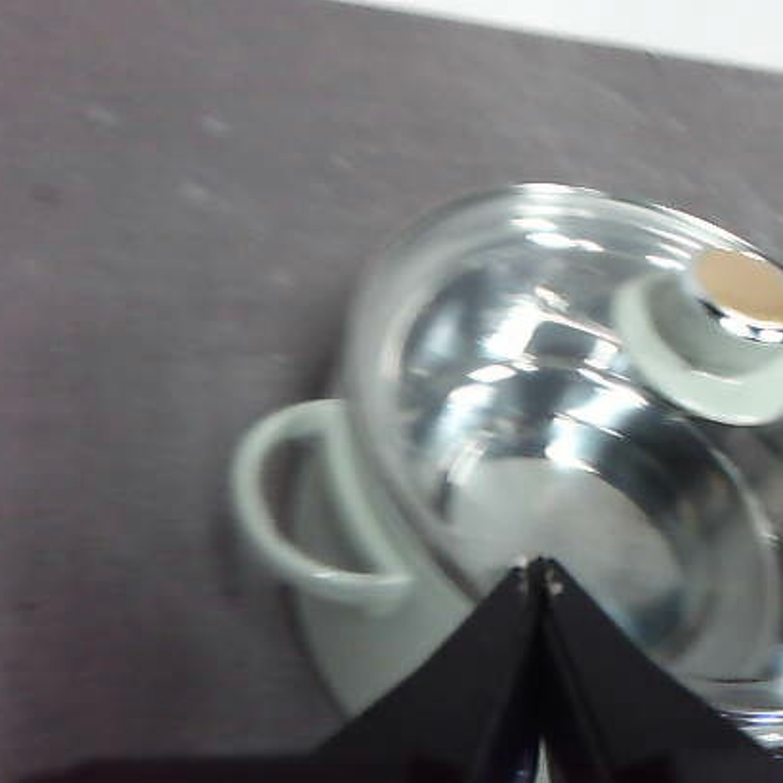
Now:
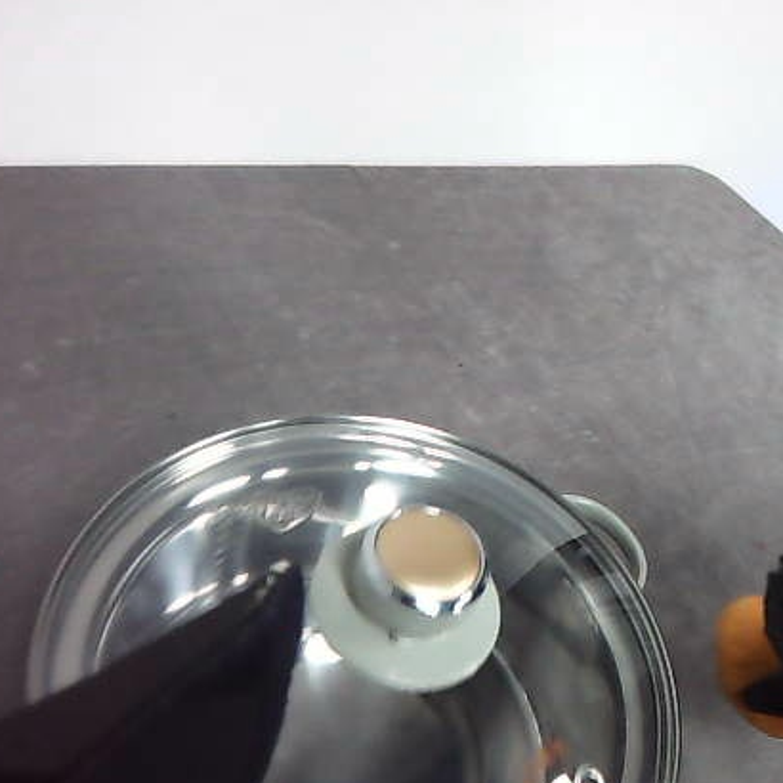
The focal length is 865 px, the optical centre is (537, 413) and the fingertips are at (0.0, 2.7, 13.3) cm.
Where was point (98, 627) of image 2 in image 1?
[415, 309]
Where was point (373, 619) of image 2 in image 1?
[673, 346]
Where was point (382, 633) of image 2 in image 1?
[680, 360]
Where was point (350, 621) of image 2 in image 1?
[650, 343]
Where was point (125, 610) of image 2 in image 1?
[423, 332]
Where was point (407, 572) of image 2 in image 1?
[721, 296]
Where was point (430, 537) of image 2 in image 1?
[747, 275]
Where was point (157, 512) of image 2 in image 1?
[478, 233]
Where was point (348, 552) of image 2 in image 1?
[658, 290]
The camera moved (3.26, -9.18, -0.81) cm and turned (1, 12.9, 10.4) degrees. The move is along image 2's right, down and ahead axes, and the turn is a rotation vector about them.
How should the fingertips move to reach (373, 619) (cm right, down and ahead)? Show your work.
In image 1: (673, 346)
Lens distortion: small
Corrected for the turn = (673, 346) rotated by (-1, -12.9, -10.4) degrees = (465, 356)
Shift in y = 356 - 619 = -263 px
Pixels from centre = 356 - 413 = -57 px
Depth = (focal length * move down - pixels from centre * move ahead) / shift = (865 * (-9.18) - (-57) * (-0.81)) / (-263) = (-7940.7 - 46.17) / (-263) = -7986.87 / (-263) = 30.4 cm
Right of the camera = (x - centre x) * depth / focal length = (373 - 537) * 30.4 / 865 = -5.8 cm
Down from the camera = (y - centre y) * depth / focal length = (619 - 413) * 30.4 / 865 = 7.2 cm
Offset = (right, down, depth) - fingertips = (-5.8, 7.2, 30.4) - (0.0, 2.7, 13.3) = (-5.8, 4.5, 17.1) cm
Would closing now pinch that exact spot? no
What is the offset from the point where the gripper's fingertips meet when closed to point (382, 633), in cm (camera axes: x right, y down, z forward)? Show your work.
In image 1: (680, 360)
Lens distortion: small
Corrected for the turn = (680, 360) rotated by (-1, -12.9, -10.4) degrees = (475, 369)
Shift in y = 369 - 633 = -264 px
Pixels from centre = 369 - 413 = -44 px
Depth = (focal length * move down - pixels from centre * move ahead) / shift = (865 * (-9.18) - (-44) * (-0.81)) / (-264) = (-7940.7 - 35.64) / (-264) = -7976.34 / (-264) = 30.2 cm
Right of the camera = (x - centre x) * depth / focal length = (382 - 537) * 30.2 / 865 = -5.4 cm
Down from the camera = (y - centre y) * depth / focal length = (633 - 413) * 30.2 / 865 = 7.7 cm
Offset = (right, down, depth) - fingertips = (-5.4, 7.7, 30.2) - (0.0, 2.7, 13.3) = (-5.4, 5.0, 16.9) cm
Would closing now pinch that exact spot? no
